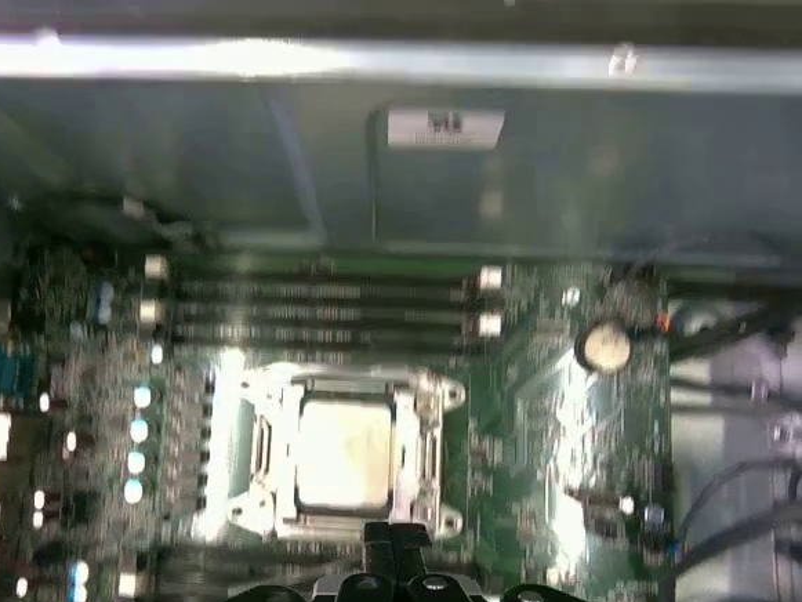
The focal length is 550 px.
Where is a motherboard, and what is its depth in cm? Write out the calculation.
Pixel: (245, 406)
Endpoints: (38, 454), (669, 434)
Span in the image = √((669 - 38)² + (454 - 434)²) = 631 px
Physical span ≈ 28.8 cm
Distance = focal length × physical span / span in the image = 550 × 28.8 / 631 = 25.1 cm
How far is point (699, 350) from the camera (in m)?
0.26
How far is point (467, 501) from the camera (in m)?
0.24
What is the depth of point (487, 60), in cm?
10.8
